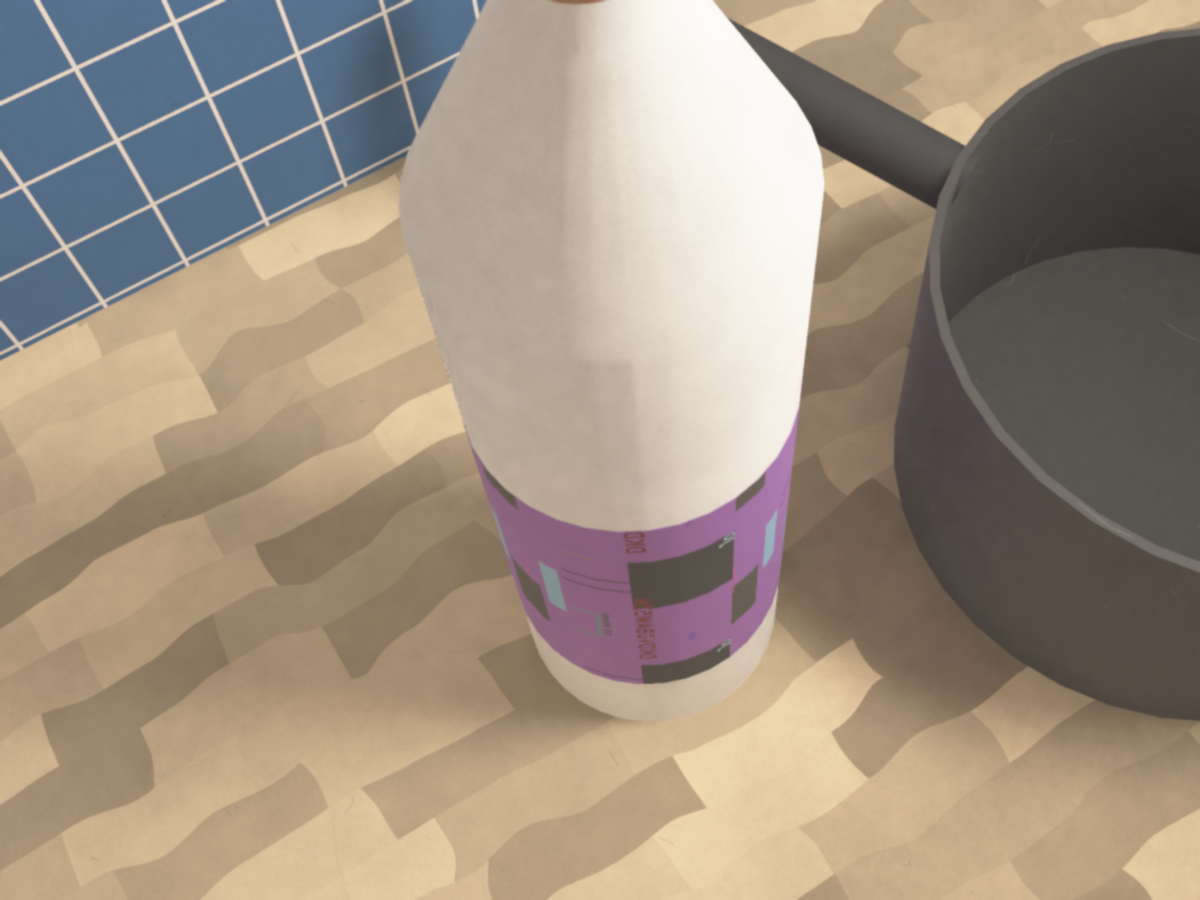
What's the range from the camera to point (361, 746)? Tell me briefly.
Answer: It's about 18.5in away.
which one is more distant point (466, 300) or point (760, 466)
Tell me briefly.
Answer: Point (760, 466), I'd say.
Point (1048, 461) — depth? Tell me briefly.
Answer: Its depth is about 19.6in.
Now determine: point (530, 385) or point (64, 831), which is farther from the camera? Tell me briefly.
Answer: It would be point (64, 831).
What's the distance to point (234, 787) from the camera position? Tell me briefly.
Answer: It's about 18.3in away.
